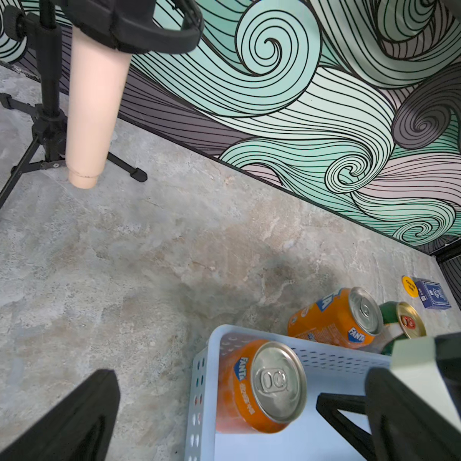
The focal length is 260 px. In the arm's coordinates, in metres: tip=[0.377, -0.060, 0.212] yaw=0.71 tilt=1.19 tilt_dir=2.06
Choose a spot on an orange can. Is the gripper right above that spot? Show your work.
Orange can: at (262, 380)
Spot straight below the gripper: (136, 423)
Gap right in the image ≈ 0.068 m
Gap up in the image ≈ 0.021 m
Image right, in the arm's axes = (cos(yaw), sin(yaw)) = (cos(0.71), sin(0.71)) = (0.758, 0.652)
Image up, in the arm's axes = (-sin(yaw), cos(yaw)) = (-0.652, 0.758)
Move = gap right × image right + gap up × image up = 0.068 × (0.758, 0.652) + 0.021 × (-0.652, 0.758) = (0.038, 0.060) m
Goal = tip + move = (0.377, -0.060) + (0.038, 0.060) = (0.415, 0.000) m
Length of the move = √(0.038² + 0.060²) = 0.071 m
Lined up (within 0.02 m)? 0.071 ≥ 0.02, so no
